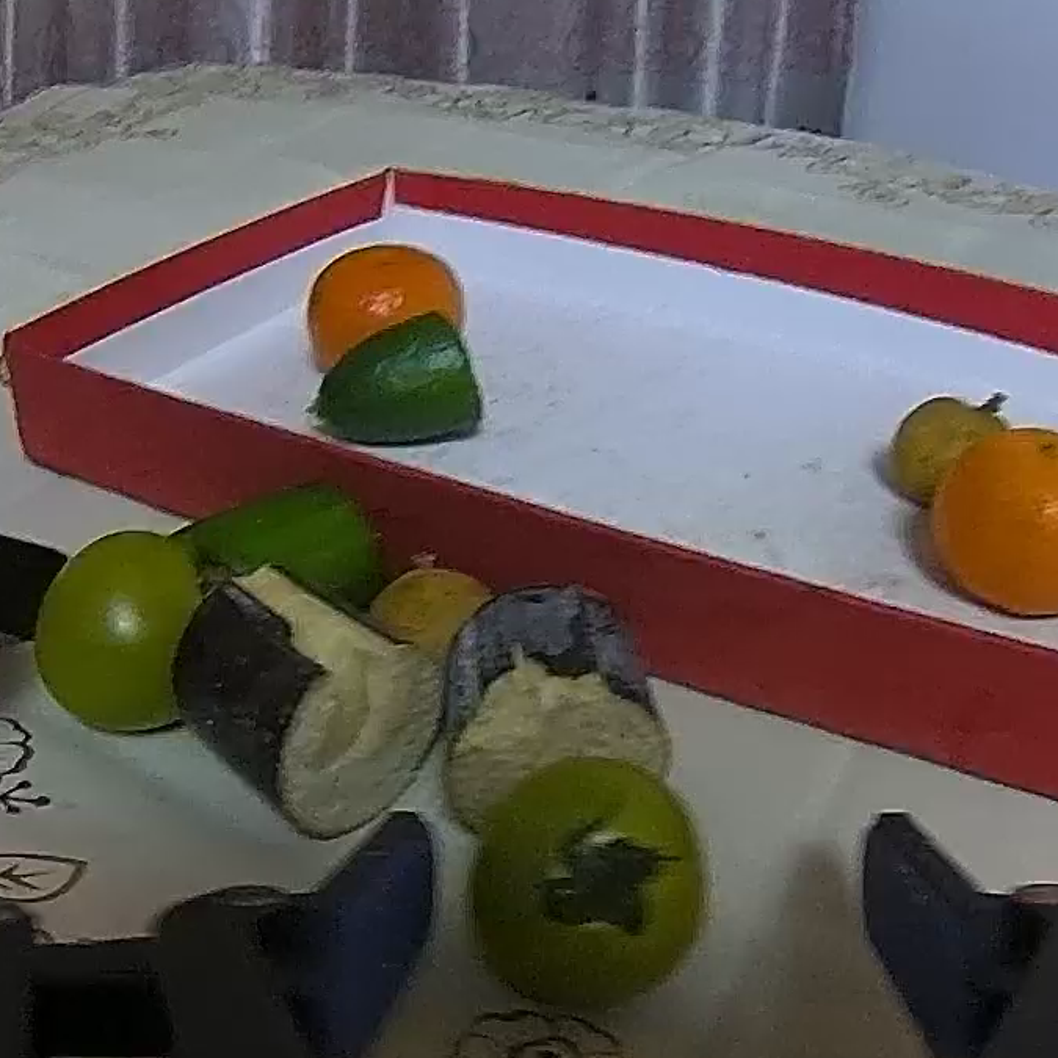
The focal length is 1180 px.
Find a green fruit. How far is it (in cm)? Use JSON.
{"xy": [583, 889], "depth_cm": 14.4}
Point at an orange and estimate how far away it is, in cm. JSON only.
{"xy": [1029, 522], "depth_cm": 23.5}
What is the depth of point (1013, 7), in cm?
112.7
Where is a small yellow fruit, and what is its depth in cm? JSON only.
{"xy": [933, 430], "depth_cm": 27.4}
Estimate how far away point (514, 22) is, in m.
1.040
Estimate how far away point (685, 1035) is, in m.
0.153
